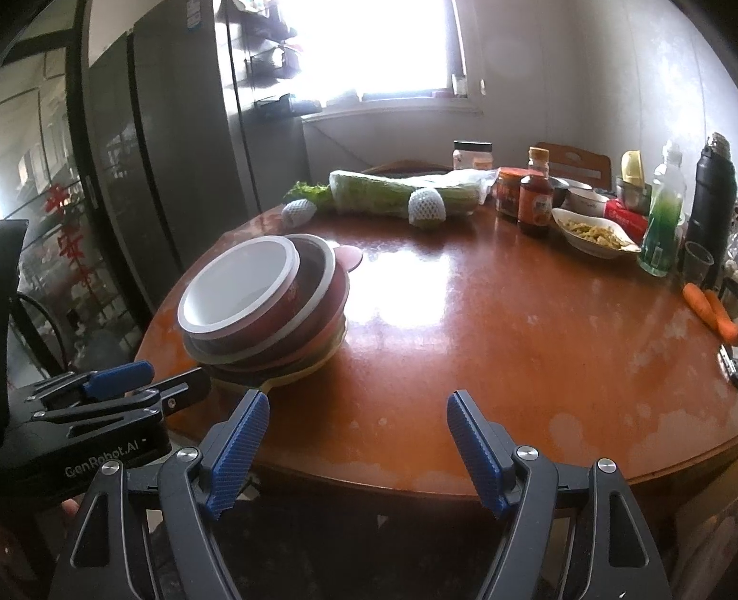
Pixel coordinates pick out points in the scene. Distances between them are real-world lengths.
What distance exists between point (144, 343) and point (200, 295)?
165 millimetres

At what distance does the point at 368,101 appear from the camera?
1267 mm

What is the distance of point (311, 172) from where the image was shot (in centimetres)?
149.9

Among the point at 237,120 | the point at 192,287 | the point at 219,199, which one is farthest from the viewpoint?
the point at 219,199

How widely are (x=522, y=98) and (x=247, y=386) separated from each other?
64.84 inches

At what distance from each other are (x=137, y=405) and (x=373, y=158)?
5.080ft

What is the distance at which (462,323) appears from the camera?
281 millimetres

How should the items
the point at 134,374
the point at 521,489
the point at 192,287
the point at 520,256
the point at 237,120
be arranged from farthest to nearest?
1. the point at 237,120
2. the point at 520,256
3. the point at 192,287
4. the point at 134,374
5. the point at 521,489

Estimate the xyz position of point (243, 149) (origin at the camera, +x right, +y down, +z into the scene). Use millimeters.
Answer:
(-447, -550, 893)

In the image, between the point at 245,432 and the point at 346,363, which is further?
the point at 346,363

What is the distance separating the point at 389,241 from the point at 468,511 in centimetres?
38.6

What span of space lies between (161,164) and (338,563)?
4.451ft

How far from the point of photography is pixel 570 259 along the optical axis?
0.376 meters

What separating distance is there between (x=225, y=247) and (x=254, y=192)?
23.38 inches

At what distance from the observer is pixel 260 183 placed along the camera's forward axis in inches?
40.77

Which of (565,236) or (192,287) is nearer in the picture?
(192,287)

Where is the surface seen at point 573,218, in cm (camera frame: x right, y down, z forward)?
(40.2, -16.5, 46.1)

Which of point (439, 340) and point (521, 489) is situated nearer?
point (521, 489)

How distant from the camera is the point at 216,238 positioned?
1065 millimetres

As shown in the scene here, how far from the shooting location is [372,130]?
1.342 meters

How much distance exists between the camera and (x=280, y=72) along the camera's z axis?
95.8cm

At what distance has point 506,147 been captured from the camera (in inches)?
49.28

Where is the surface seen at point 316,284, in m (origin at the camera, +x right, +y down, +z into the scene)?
(-0.039, -0.011, 0.217)
